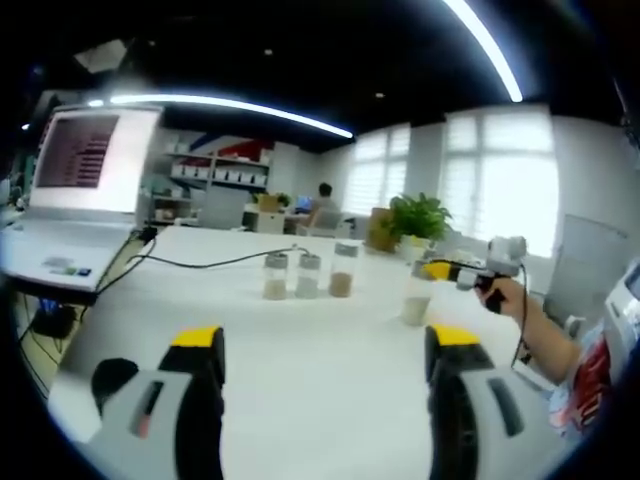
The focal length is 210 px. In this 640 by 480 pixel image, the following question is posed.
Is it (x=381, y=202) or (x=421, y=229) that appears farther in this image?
(x=381, y=202)

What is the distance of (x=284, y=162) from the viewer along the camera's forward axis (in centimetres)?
507.7

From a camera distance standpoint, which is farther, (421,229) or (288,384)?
(421,229)

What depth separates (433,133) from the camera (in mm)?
2559

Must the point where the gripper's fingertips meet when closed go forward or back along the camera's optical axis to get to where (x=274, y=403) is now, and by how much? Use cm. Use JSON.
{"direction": "forward", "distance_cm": 3.5}

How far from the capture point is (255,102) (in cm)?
303.7

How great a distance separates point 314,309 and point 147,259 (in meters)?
0.479

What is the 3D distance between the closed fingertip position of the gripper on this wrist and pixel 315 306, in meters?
0.301

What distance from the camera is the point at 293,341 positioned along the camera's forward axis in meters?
0.280

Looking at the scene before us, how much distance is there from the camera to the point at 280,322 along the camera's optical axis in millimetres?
326

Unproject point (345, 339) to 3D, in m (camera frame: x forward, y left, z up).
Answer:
(0.306, -0.031, -0.163)

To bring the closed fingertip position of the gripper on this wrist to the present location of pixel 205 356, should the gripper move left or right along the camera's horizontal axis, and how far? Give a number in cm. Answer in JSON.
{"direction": "left", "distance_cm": 5.1}

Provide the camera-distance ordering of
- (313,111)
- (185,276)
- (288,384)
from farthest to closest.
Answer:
(313,111) > (185,276) > (288,384)

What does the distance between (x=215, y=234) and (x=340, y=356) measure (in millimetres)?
891

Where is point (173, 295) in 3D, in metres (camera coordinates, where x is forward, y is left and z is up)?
(0.307, 0.288, -0.109)

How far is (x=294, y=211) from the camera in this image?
11.714ft

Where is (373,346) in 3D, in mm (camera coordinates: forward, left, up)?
(293, -75, -171)

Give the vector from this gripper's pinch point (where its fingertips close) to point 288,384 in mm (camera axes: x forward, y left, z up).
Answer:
(67, 40, -115)

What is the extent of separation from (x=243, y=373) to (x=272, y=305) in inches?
7.49

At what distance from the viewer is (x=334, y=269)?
474 mm

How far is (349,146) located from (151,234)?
171.10 inches

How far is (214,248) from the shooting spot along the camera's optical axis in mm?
678

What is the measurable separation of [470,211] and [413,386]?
258.9 cm

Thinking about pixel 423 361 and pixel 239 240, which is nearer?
pixel 423 361

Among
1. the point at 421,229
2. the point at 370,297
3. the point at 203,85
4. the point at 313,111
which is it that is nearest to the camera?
the point at 370,297

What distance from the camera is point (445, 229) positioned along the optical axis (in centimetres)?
105.7

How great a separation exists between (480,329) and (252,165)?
5246 millimetres
